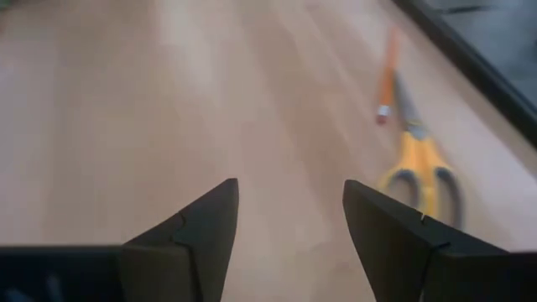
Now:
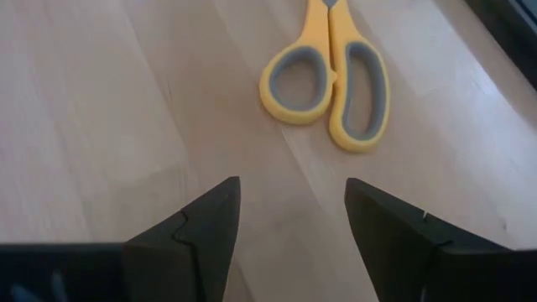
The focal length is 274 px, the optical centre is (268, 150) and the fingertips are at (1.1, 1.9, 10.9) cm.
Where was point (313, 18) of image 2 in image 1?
[409, 148]
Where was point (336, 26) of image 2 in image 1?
[425, 155]
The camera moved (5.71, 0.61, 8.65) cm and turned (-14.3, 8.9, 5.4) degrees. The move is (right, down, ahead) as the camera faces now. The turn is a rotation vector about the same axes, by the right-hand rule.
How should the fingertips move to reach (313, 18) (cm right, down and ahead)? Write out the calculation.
Match in image 1: (409, 148)
Lens distortion: small
With the camera's turn undone = (409, 148) rotated by (14.3, -8.9, -5.4) degrees = (359, 69)
Shift in y = 69 - 18 = 51 px
Pixels from centre = 69 - 150 = -81 px
Depth = (focal length * move down - pixels from centre * move ahead) / shift = (274 * 0.61 - (-81) * 8.65) / 51 = (167.14 - (-700.65)) / 51 = 867.79 / 51 = 17.0 cm
Right of the camera = (x - centre x) * depth / focal length = (313 - 268) * 17.0 / 274 = 2.8 cm
Down from the camera = (y - centre y) * depth / focal length = (18 - 150) * 17.0 / 274 = -8.2 cm
From the fingertips = (right, down, depth) - fingertips = (2.8, -8.2, 17.0) - (1.1, 1.9, 10.9) = (1.7, -10.1, 6.1) cm
Between the fingers? no
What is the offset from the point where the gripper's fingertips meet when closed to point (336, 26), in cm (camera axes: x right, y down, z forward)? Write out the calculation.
Match in image 1: (425, 155)
Lens distortion: small
With the camera's turn undone = (425, 155) rotated by (14.3, -8.9, -5.4) degrees = (373, 75)
Shift in y = 75 - 26 = 49 px
Pixels from centre = 75 - 150 = -75 px
Depth = (focal length * move down - pixels from centre * move ahead) / shift = (274 * 0.61 - (-75) * 8.65) / 49 = (167.14 - (-648.75)) / 49 = 815.89 / 49 = 16.7 cm
Right of the camera = (x - centre x) * depth / focal length = (336 - 268) * 16.7 / 274 = 4.1 cm
Down from the camera = (y - centre y) * depth / focal length = (26 - 150) * 16.7 / 274 = -7.6 cm
From the fingertips = (right, down, depth) - fingertips = (4.1, -7.6, 16.7) - (1.1, 1.9, 10.9) = (3.0, -9.5, 5.8) cm
Between the fingers? no
